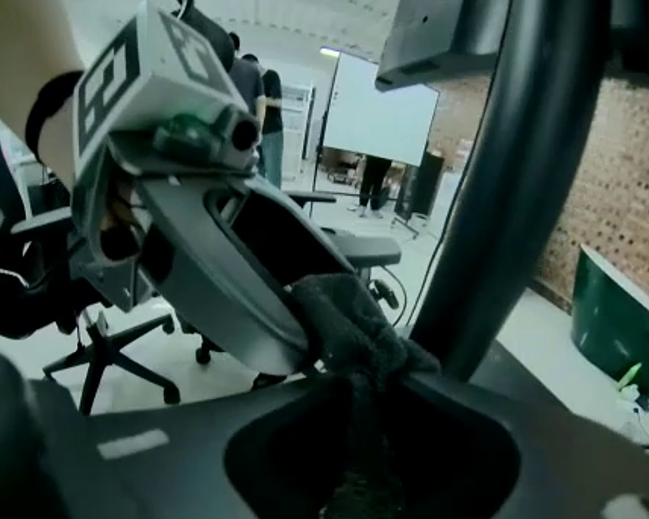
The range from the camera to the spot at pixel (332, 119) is 194.7 cm.
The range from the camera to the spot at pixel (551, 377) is 85.9 cm.
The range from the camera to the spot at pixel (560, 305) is 145.1 cm.
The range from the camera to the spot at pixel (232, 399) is 6.8 cm.
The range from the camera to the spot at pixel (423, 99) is 199.8 cm.
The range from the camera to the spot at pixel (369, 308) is 10.8 cm.
